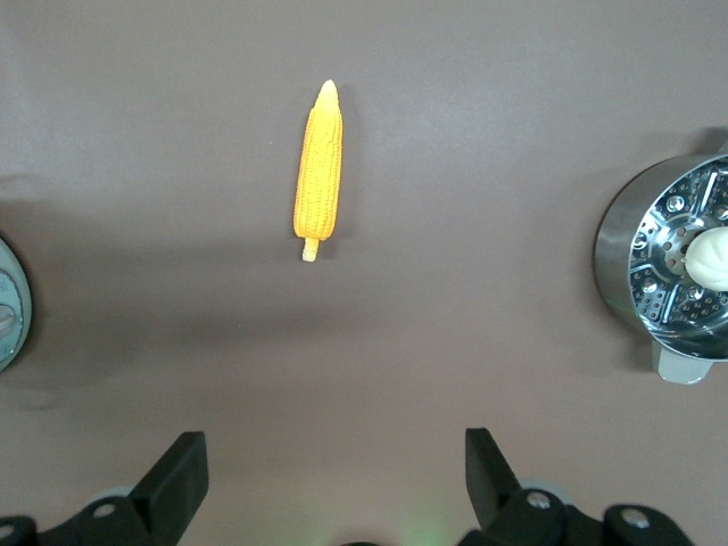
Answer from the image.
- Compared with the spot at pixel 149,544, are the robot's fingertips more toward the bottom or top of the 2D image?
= top
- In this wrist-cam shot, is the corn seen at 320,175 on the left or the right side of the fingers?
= left
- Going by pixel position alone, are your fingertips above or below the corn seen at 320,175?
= below
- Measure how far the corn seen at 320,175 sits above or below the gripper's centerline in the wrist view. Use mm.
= up: 132
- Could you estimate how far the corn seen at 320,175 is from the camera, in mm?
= 495
